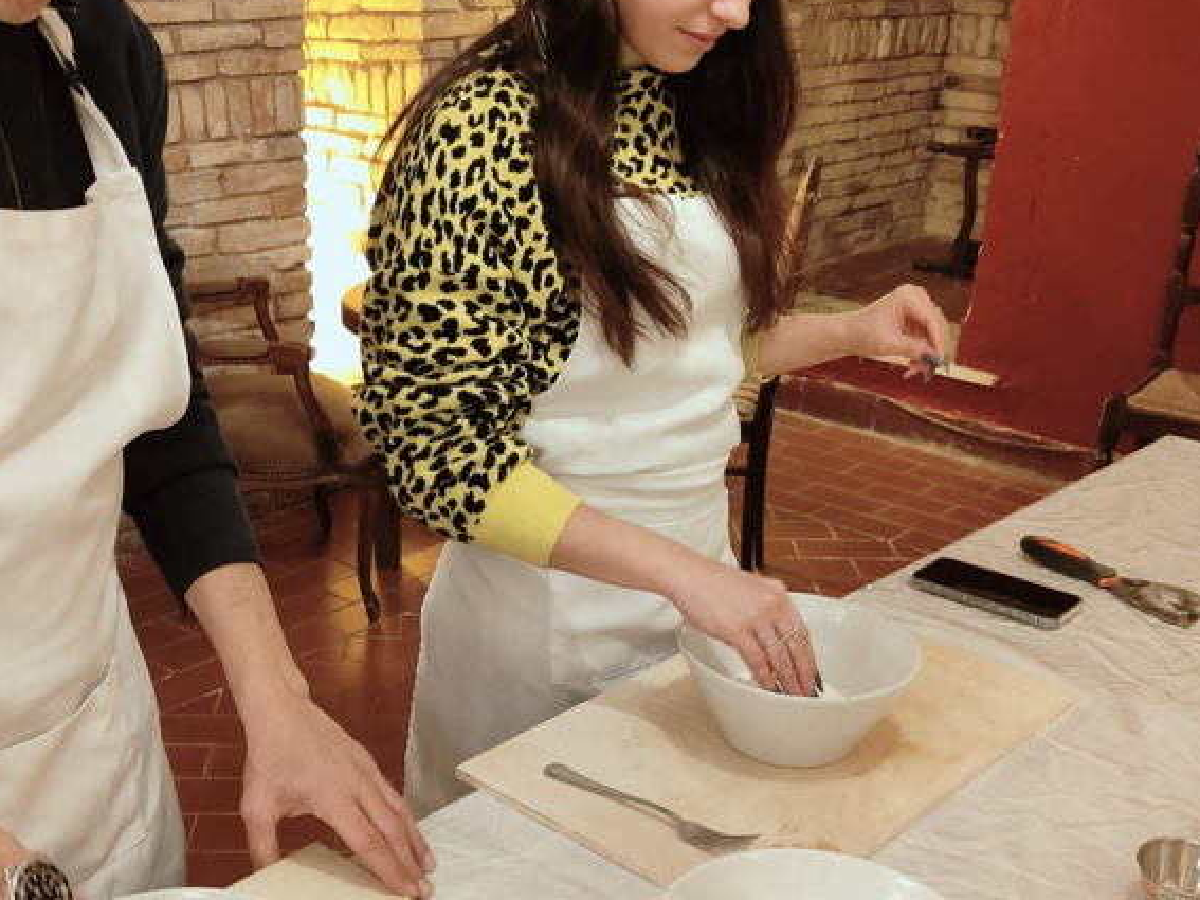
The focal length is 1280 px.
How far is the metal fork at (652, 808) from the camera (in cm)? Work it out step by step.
Edge pixels: (543, 772), (749, 846)
Physical span across the view ~ 18.8 cm
Apparent span = sqrt((749 - 543)**2 + (846 - 772)**2) = 219 px
Depth = focal length * physical span / apparent span = 1280 * 18.8 / 219 = 109.9 cm
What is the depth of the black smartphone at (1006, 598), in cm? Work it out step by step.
Edge pixels: (916, 569), (1073, 616)
Physical span across the view ~ 20.6 cm
Apparent span = sqrt((1073 - 916)**2 + (616 - 569)**2) = 164 px
Depth = focal length * physical span / apparent span = 1280 * 20.6 / 164 = 160.8 cm
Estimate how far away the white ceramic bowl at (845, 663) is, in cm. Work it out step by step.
Edge pixels: (680, 652), (921, 652)
Physical span across the view ~ 22.9 cm
Apparent span = 921 - 680 = 241 px
Depth = focal length * physical span / apparent span = 1280 * 22.9 / 241 = 121.6 cm
